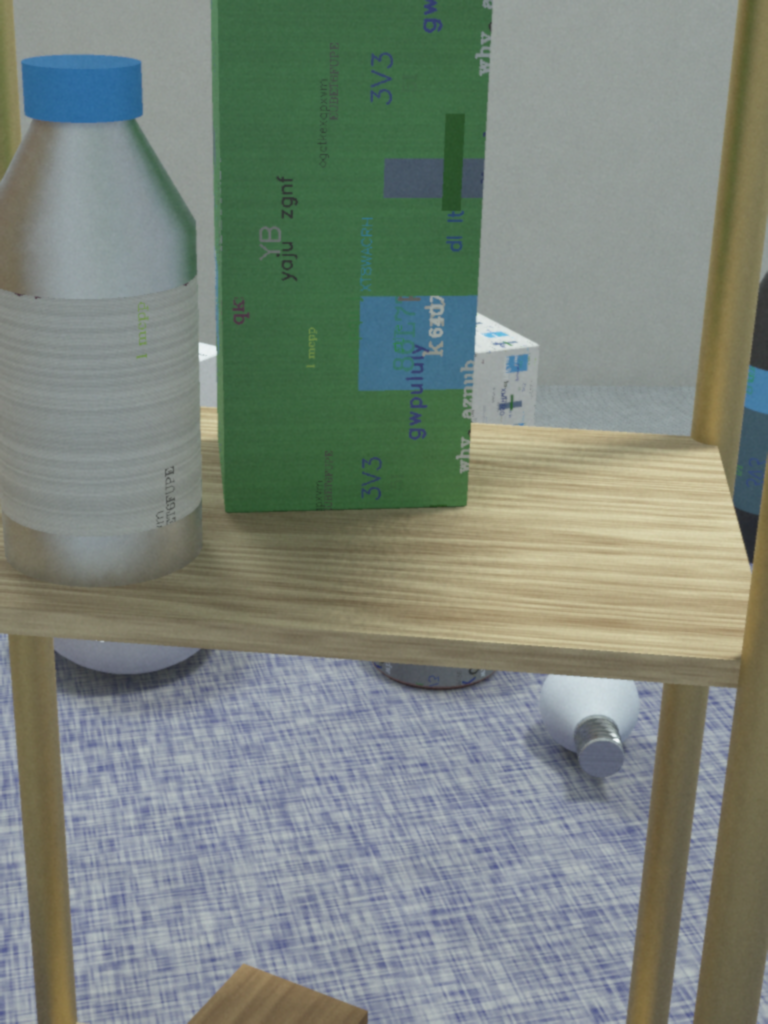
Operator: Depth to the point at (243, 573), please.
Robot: 42.9 centimeters.
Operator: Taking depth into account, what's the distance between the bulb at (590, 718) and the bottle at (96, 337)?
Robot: 53.5 centimeters.
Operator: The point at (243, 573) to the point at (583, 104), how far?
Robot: 381.0 centimeters.
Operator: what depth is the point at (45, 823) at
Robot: 62.7 centimeters.
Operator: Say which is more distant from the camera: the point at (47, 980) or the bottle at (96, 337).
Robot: The point at (47, 980).
